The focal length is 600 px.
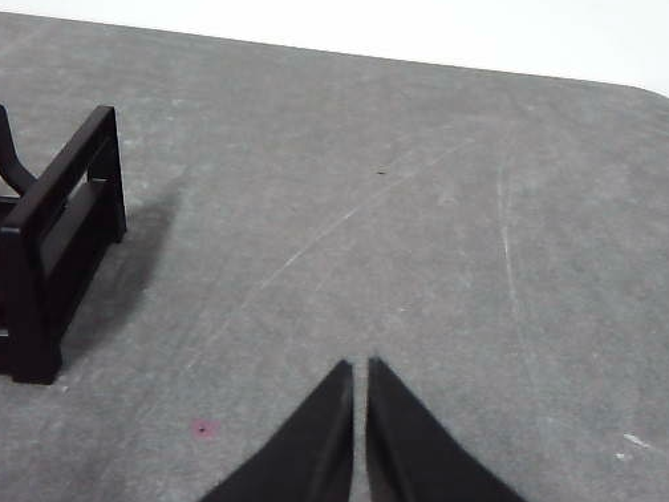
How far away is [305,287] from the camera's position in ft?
1.111

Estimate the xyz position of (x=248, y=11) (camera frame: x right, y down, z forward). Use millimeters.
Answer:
(-97, -273, 682)

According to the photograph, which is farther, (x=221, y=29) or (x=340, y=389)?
(x=221, y=29)

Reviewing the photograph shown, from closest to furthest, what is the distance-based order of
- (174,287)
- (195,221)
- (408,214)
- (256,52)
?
(174,287) → (195,221) → (408,214) → (256,52)

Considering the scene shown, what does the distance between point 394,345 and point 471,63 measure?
51.0 cm

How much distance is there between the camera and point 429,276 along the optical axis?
0.361 metres

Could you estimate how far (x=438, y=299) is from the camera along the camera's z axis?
34.3 cm

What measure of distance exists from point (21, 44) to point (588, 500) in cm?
61.8

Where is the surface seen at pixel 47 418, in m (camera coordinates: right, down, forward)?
(-0.116, 0.068, 0.251)

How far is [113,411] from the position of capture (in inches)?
10.15

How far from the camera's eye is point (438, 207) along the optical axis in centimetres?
43.1

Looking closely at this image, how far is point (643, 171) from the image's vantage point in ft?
1.732

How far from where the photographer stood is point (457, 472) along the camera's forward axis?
0.258ft

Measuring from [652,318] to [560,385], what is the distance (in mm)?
98

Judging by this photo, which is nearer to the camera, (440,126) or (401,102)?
(440,126)

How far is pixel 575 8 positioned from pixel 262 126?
0.418 metres

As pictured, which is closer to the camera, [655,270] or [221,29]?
[655,270]

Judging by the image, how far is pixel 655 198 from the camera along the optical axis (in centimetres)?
48.5

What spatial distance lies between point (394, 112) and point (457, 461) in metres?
0.516

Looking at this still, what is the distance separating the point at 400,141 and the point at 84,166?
0.979ft

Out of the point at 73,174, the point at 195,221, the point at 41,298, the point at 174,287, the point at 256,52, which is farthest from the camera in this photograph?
the point at 256,52

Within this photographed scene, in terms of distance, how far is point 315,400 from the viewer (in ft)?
0.334

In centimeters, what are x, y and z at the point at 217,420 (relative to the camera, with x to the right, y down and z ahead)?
(-5.0, 7.2, 26.0)
